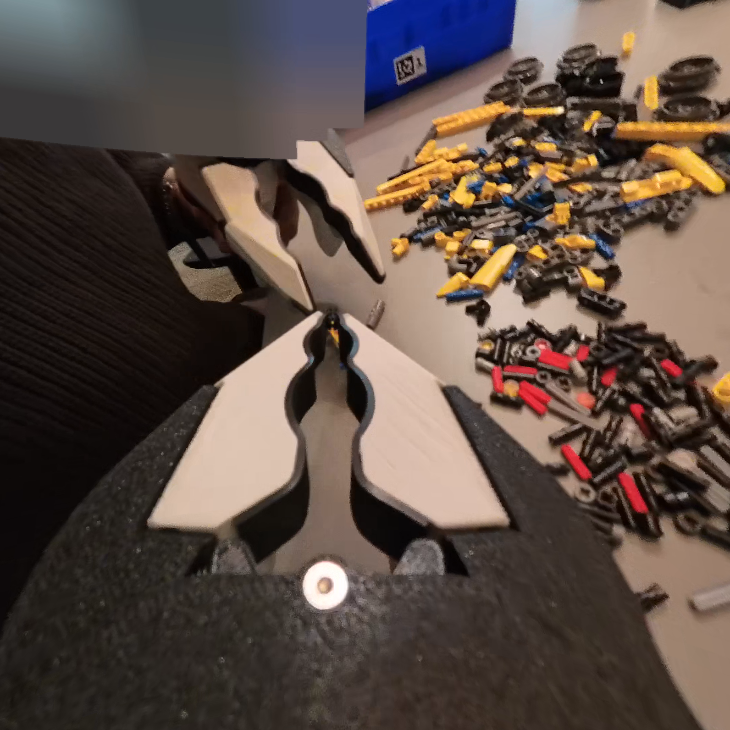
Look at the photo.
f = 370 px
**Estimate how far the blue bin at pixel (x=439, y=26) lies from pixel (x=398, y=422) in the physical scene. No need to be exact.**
22 in.

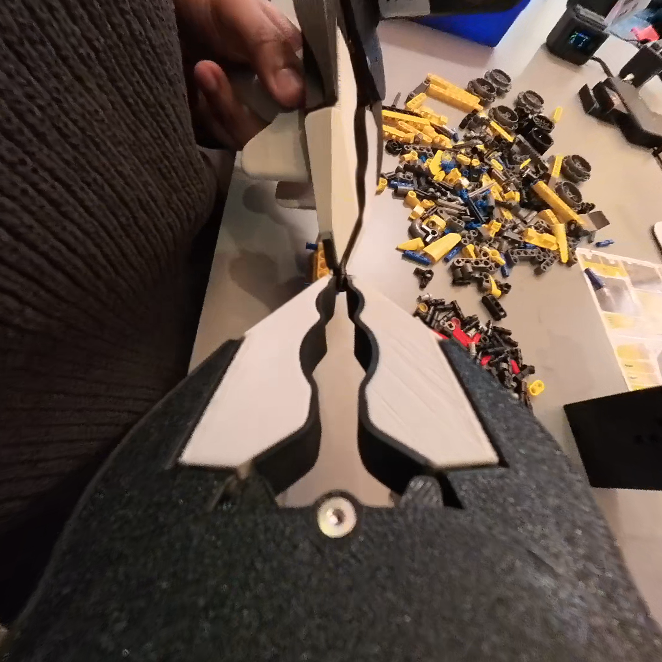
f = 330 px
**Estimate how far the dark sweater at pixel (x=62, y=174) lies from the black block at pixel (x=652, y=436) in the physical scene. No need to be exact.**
12 in.

